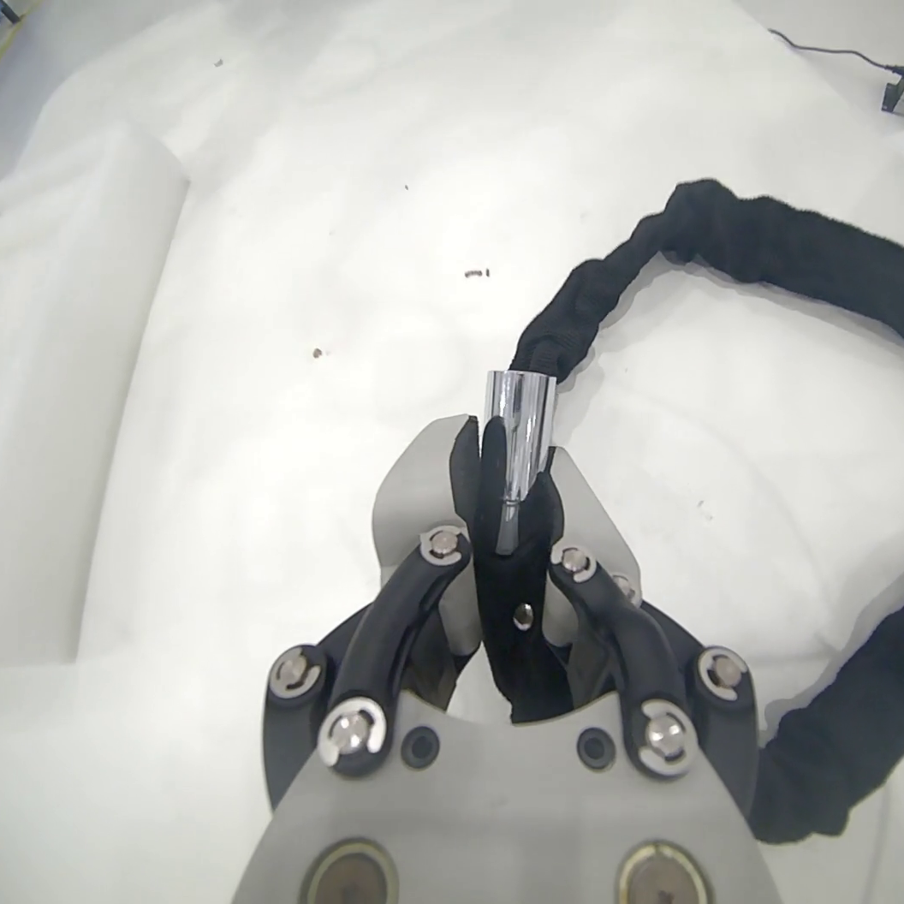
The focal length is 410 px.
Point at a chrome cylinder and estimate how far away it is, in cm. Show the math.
Position in the image: (517, 396)
Endpoints: (508, 553), (522, 372)
Apparent size = √((522 − 508)² + (553 − 372)²) = 182 px
Real size ≈ 4.9 cm
Distance from the camera = focal length × real size / apparent size = 410 × 4.9 / 182 = 11.0 cm
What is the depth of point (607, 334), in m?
0.17
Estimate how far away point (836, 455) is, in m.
0.14
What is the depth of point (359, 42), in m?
0.28
